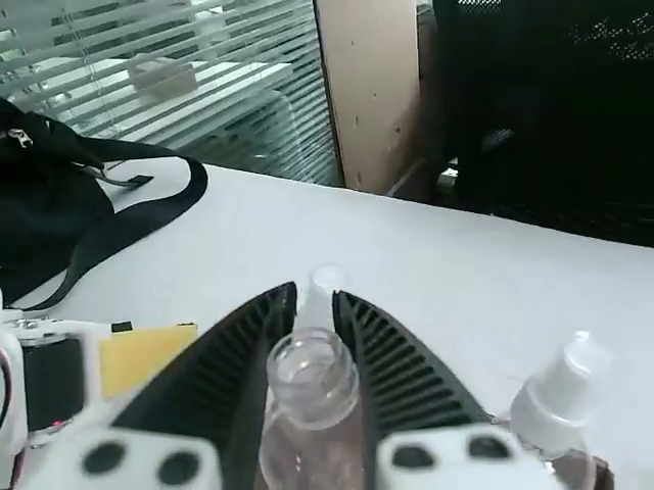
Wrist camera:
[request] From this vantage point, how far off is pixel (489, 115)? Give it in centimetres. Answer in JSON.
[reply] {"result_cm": 55.0}
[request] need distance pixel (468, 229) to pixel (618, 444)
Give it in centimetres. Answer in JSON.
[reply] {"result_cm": 25.9}
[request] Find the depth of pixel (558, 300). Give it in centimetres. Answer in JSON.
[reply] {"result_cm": 38.7}
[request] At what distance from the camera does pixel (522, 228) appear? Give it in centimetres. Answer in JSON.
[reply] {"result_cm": 48.3}
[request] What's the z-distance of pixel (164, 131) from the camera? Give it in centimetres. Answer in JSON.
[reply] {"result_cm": 79.5}
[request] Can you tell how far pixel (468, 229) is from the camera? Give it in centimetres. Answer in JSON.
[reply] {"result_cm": 49.5}
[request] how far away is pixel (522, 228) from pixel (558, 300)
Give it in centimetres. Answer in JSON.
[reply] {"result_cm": 11.6}
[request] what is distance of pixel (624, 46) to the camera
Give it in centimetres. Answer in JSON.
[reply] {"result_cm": 41.7}
